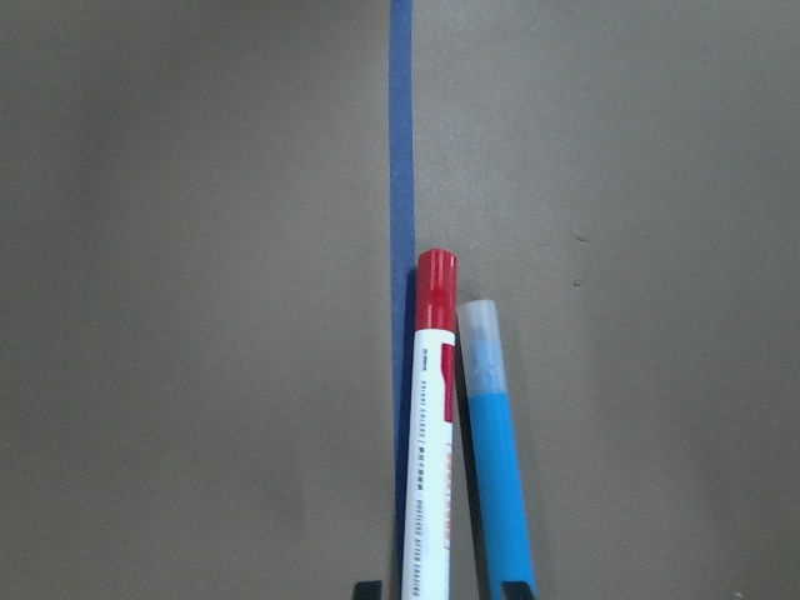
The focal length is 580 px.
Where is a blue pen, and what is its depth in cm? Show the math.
Pixel: (509, 563)
Edge pixels: (473, 452), (515, 446)
Span in the image = sqrt((515 - 473)^2 + (452 - 446)^2) = 42 px
Physical span ≈ 1.5 cm
Distance = focal length * physical span / span in the image = 580 * 1.5 / 42 = 20.7 cm
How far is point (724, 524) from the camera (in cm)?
22.7
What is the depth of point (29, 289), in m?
0.20
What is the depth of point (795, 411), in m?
0.25
